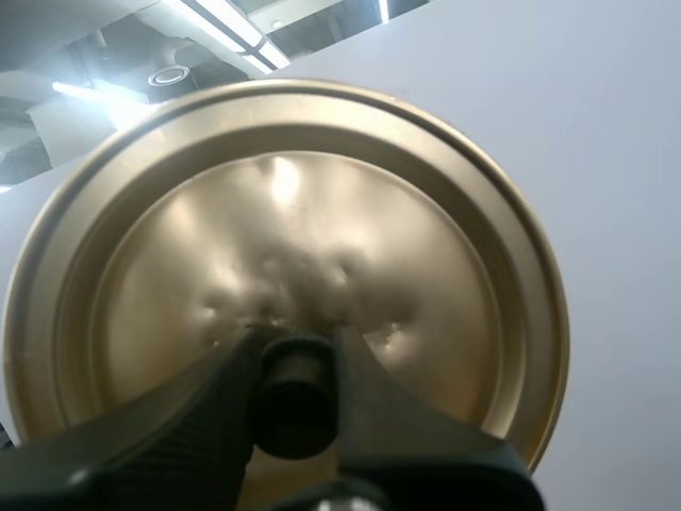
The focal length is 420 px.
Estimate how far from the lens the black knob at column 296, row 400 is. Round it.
11 cm
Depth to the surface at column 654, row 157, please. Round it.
30 cm
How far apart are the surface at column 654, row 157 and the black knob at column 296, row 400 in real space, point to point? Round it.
32 cm
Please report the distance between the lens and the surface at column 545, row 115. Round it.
30 cm
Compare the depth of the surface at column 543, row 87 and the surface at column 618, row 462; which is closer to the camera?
The surface at column 543, row 87
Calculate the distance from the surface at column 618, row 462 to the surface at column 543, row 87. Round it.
30 cm
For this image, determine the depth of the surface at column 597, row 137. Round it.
30 cm
